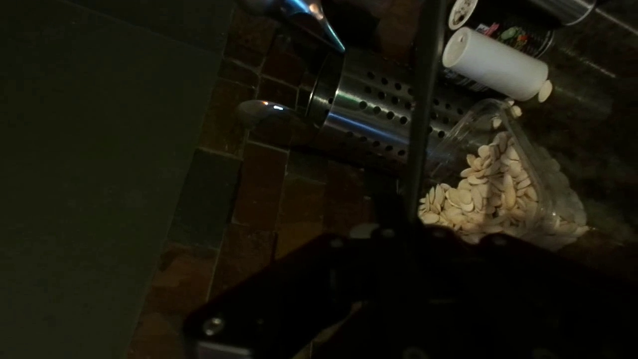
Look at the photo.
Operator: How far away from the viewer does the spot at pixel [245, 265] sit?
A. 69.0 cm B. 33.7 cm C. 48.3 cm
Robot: B
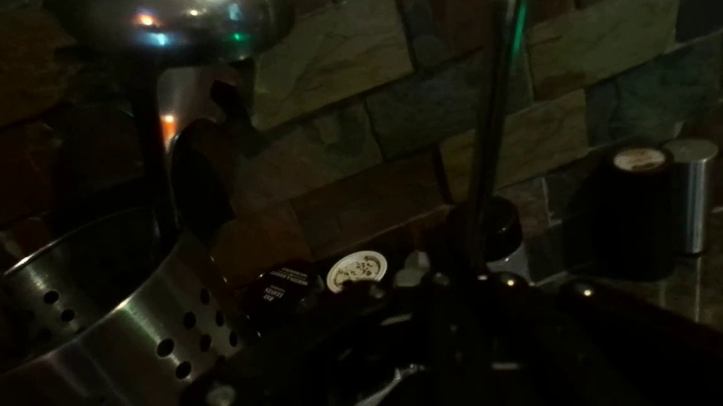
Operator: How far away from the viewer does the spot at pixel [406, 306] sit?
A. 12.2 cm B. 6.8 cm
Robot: A
